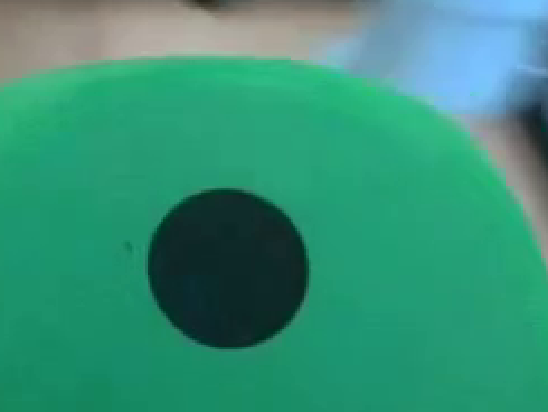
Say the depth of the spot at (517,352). Looks like 7.9 cm.
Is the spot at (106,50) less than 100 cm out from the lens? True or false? true
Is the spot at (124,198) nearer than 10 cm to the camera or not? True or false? true
